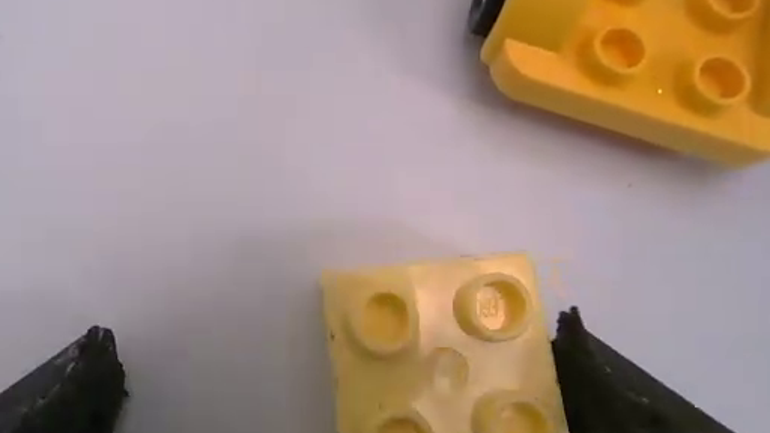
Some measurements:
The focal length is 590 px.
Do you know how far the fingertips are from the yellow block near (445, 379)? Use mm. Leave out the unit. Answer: 22
